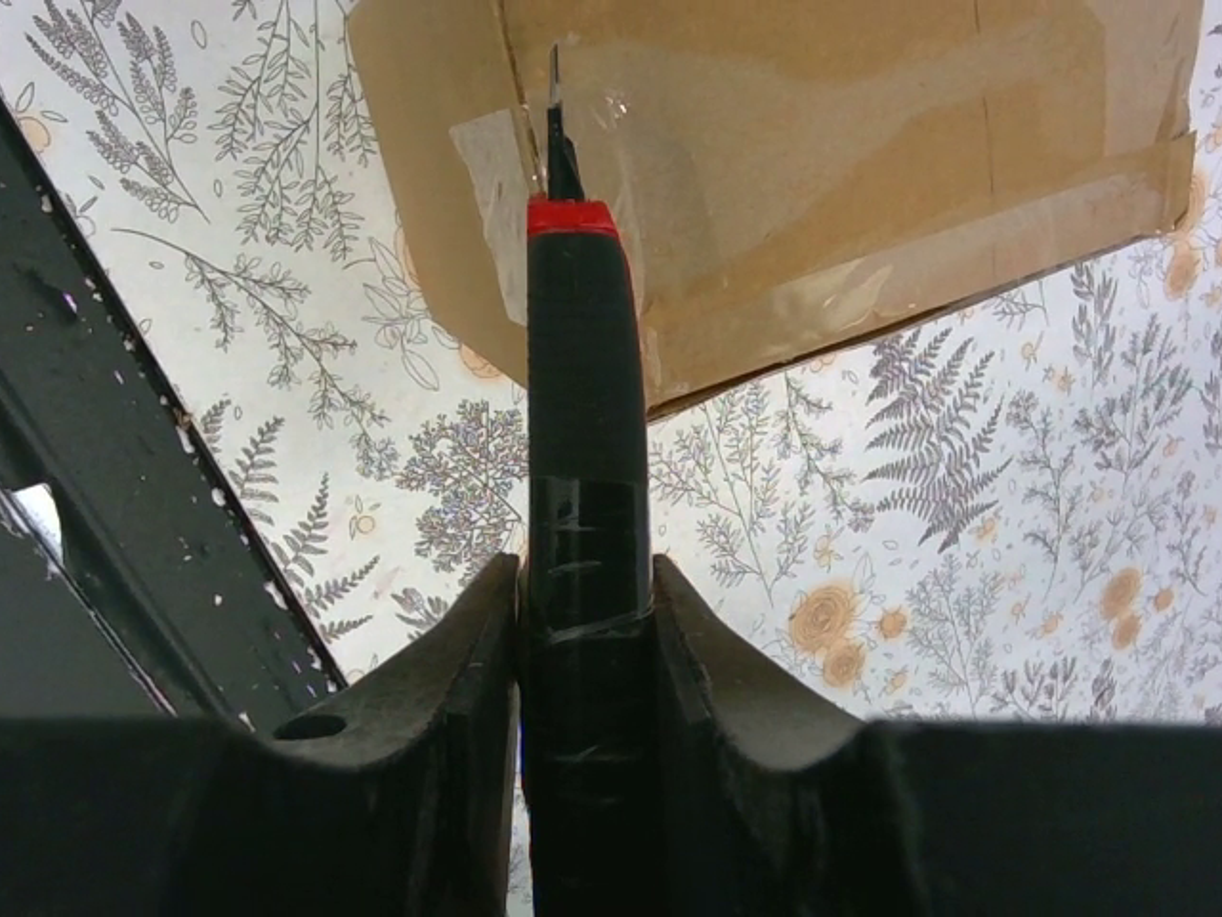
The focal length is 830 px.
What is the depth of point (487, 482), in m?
0.358
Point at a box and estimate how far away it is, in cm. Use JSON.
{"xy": [862, 157], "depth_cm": 19.2}
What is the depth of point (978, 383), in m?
0.454
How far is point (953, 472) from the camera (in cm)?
47.0
